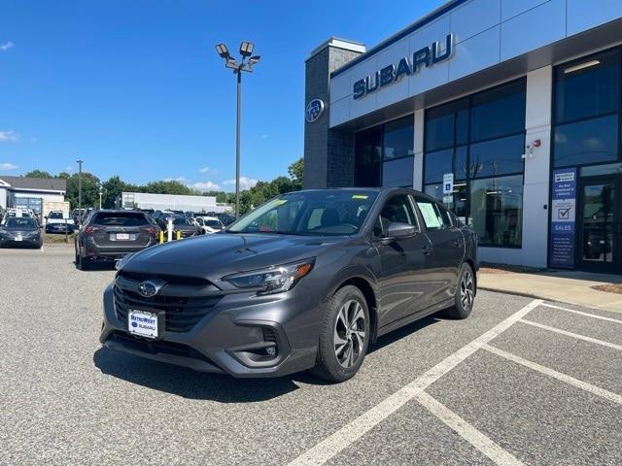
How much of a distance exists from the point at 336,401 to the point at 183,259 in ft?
4.95

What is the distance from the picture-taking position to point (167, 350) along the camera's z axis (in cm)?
354

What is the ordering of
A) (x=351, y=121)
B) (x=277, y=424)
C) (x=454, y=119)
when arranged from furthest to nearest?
(x=351, y=121)
(x=454, y=119)
(x=277, y=424)

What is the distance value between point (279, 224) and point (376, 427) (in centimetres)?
232

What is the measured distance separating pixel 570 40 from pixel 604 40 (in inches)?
33.5

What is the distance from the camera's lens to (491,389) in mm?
3965

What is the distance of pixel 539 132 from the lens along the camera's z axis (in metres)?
14.4

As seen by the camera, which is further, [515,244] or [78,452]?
[515,244]

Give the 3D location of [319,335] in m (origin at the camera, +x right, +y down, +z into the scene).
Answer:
(0.06, 0.74, 3.69)

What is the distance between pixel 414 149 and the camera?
1991 cm

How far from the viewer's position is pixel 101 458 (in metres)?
2.71

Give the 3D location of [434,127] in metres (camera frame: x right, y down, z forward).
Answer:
(4.61, -3.93, 18.95)

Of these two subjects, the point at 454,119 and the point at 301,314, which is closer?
the point at 301,314

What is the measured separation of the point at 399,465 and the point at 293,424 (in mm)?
761

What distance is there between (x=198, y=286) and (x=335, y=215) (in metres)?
1.76

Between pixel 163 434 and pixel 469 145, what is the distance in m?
16.1

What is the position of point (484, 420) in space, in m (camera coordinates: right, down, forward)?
(1.14, 1.24, 3.35)

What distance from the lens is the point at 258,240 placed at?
14.0 ft

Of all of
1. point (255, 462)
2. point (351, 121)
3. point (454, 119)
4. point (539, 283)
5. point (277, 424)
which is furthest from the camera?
point (351, 121)

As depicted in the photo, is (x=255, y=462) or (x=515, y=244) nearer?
(x=255, y=462)

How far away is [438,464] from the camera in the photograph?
8.98 feet

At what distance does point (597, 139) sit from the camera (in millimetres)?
13016

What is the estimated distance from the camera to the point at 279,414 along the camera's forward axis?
11.0 ft
